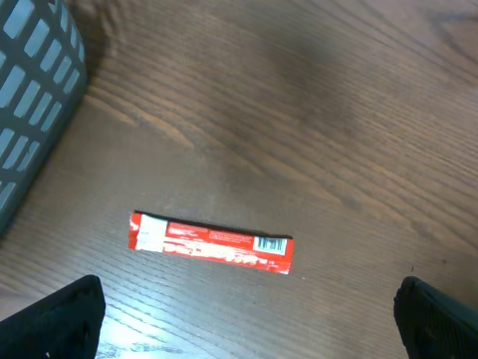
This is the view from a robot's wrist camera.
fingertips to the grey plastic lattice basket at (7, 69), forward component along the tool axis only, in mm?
133 millimeters.
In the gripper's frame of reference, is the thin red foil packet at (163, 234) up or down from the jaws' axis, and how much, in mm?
112 millimeters down.
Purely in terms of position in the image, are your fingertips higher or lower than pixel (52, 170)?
Lower.
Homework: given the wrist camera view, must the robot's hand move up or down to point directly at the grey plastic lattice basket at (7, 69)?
Up.
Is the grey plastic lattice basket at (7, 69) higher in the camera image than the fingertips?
Yes.
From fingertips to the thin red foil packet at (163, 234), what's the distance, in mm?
232 millimeters.
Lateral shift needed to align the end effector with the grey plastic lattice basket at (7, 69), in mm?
145 millimeters left.
